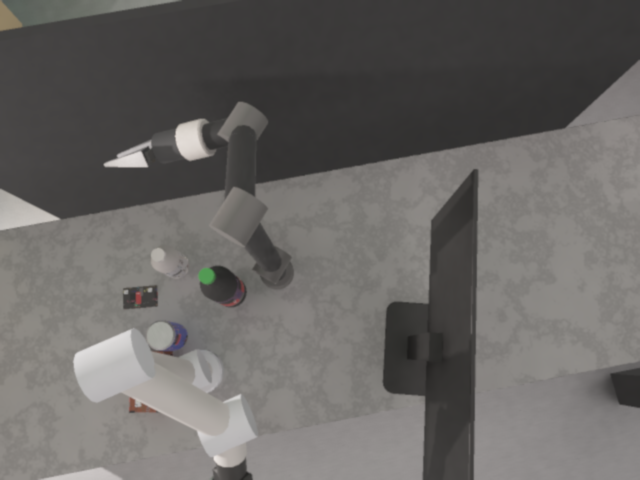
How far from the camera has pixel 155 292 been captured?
1.341 meters

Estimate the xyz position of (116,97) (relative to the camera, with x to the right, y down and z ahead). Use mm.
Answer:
(-452, -317, 1199)

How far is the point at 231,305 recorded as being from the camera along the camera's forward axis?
128.5 cm

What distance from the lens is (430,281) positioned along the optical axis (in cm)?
120.9

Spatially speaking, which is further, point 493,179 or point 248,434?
point 493,179

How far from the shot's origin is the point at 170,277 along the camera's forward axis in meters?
1.349

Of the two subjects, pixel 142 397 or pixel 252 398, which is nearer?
pixel 142 397

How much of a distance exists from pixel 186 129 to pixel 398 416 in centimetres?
136.0

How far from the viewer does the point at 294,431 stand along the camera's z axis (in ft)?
6.254

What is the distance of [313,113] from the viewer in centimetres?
146.9

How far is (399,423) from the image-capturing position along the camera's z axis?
6.267 ft

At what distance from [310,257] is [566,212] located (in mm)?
665

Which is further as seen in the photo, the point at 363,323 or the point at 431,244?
the point at 363,323

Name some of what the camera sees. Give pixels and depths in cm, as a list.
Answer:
- can [166, 335]: 120.0 cm
- card [140, 297]: 133.9 cm

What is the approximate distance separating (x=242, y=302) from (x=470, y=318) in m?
0.645

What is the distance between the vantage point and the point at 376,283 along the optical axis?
4.410 ft

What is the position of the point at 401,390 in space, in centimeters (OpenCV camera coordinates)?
(19.4, 35.8, 128.2)

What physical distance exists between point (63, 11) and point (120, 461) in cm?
187.0
